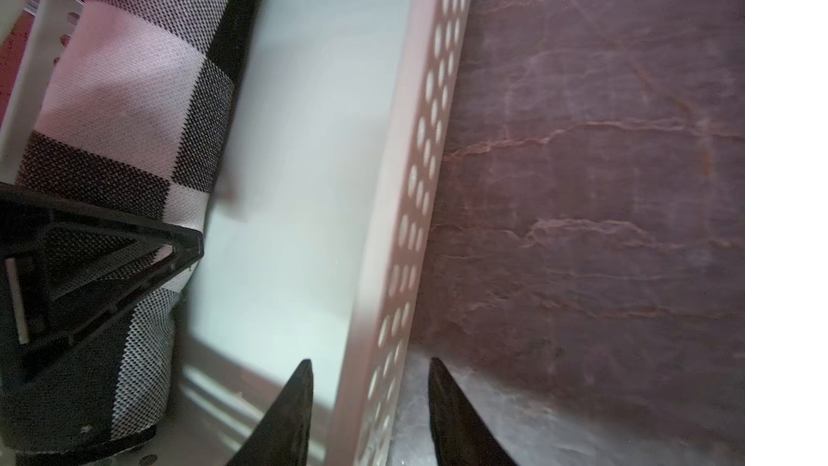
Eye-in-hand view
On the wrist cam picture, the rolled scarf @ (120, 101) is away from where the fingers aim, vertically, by 0.082 m up.
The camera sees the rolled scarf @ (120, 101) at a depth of 0.143 m.
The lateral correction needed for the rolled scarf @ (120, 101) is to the left.
